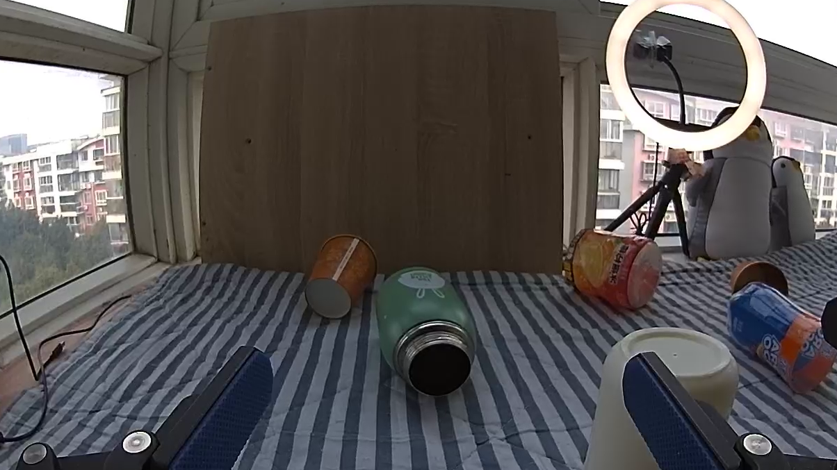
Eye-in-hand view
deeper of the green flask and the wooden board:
The wooden board
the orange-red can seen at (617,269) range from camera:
43.8 centimeters
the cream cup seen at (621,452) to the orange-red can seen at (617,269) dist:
29.8 centimeters
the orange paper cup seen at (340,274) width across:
6.4 centimeters
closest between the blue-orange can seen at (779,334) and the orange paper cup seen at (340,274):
The blue-orange can
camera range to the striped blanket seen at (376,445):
24.1 centimeters
